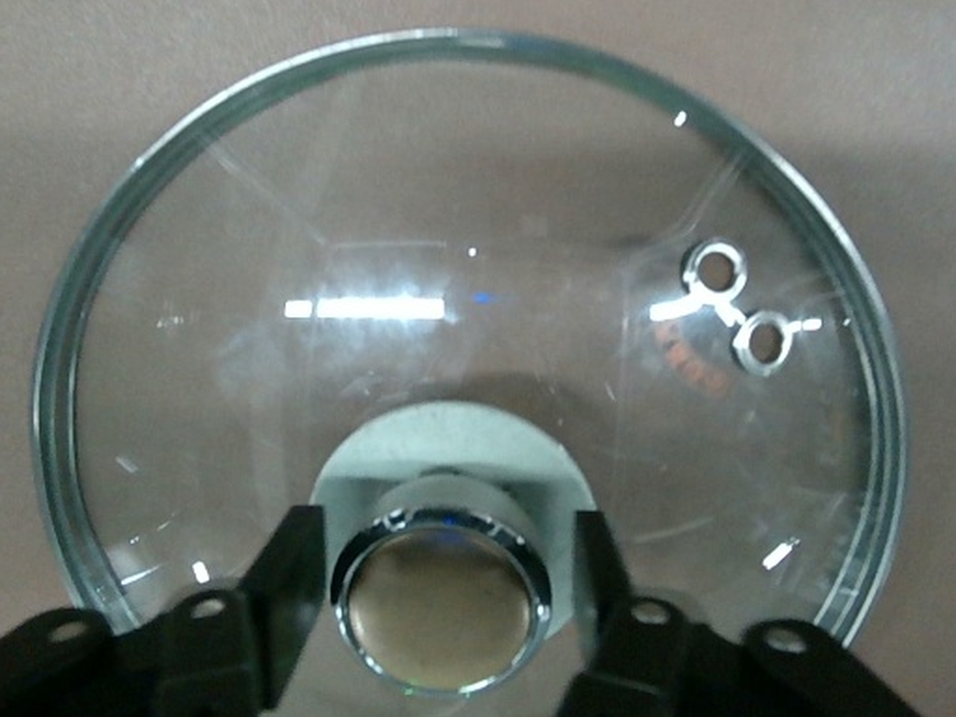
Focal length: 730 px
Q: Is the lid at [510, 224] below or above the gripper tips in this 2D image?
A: Above
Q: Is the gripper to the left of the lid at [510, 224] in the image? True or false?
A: True
